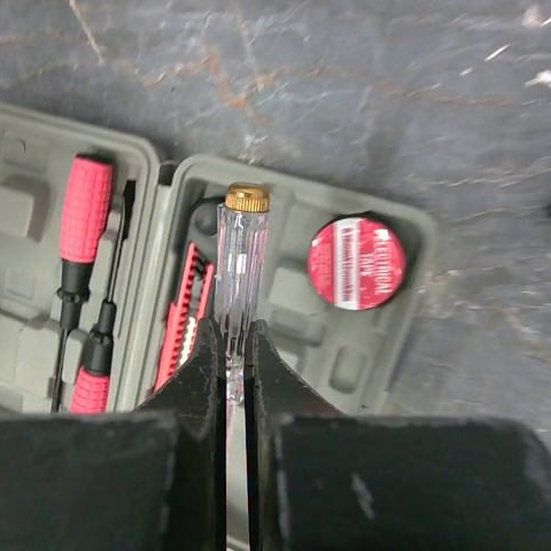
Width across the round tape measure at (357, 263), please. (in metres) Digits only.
0.043
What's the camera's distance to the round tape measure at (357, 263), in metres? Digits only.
0.200
